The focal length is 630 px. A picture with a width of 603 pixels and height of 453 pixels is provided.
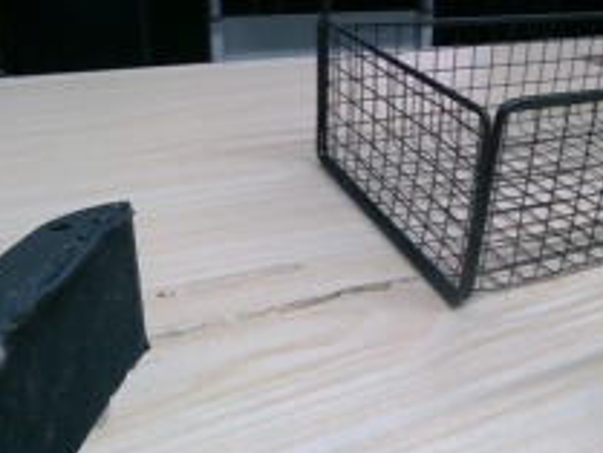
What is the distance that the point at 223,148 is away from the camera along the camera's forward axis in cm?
37.2

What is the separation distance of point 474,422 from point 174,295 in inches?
4.76

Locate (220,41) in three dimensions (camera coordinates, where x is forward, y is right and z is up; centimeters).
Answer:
(204.7, -25.8, 60.2)

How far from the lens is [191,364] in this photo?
8.44 inches

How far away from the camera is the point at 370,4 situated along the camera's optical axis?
7.598ft

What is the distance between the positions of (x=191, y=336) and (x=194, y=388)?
0.085ft

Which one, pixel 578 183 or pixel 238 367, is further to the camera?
pixel 578 183

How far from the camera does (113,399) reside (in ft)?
0.664

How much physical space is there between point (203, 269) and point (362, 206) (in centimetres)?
8.6

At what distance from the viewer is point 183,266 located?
0.868 ft

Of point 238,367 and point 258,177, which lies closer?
point 238,367

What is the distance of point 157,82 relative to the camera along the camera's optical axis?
48.4cm

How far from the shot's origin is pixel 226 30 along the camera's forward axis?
6.761 ft

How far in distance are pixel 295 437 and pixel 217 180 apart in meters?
0.178

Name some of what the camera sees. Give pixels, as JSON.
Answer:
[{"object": "wire basket", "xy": [569, 142]}]

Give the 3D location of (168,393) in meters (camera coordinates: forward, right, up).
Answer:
(0.204, -0.040, -0.052)

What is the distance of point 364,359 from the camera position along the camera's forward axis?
0.701 ft

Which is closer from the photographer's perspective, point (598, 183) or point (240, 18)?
point (598, 183)
